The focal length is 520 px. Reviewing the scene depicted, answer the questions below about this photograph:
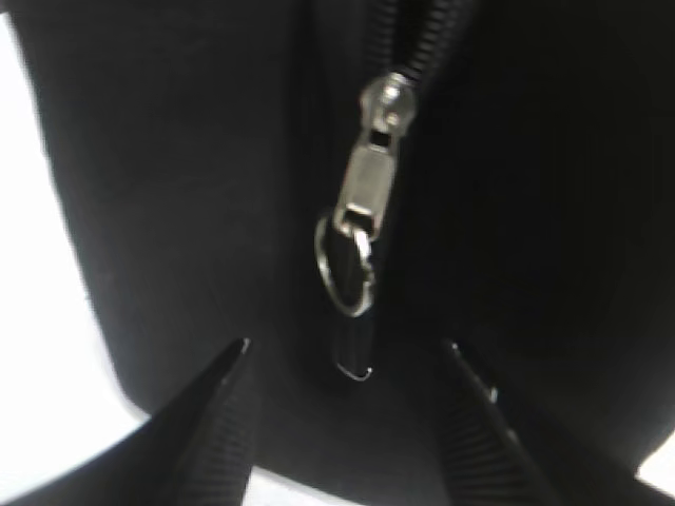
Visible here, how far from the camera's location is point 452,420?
102mm

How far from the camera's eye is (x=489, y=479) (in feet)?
0.267

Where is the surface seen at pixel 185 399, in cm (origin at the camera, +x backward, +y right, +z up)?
(-9.0, -2.7, -2.8)

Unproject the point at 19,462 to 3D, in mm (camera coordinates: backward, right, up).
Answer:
(-167, -103, -72)

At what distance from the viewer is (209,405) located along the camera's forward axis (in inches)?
3.43

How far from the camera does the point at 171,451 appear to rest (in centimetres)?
7.4

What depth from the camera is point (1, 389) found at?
0.177 meters

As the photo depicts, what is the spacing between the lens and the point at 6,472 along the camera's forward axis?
6.43 inches

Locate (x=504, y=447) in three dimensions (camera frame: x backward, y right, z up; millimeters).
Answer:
(-77, 24, -31)

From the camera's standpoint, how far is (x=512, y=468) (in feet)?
0.240

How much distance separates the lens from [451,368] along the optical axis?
10.3 centimetres

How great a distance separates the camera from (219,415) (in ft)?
0.285

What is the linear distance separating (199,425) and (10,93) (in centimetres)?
18.3

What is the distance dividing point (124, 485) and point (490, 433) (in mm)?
53
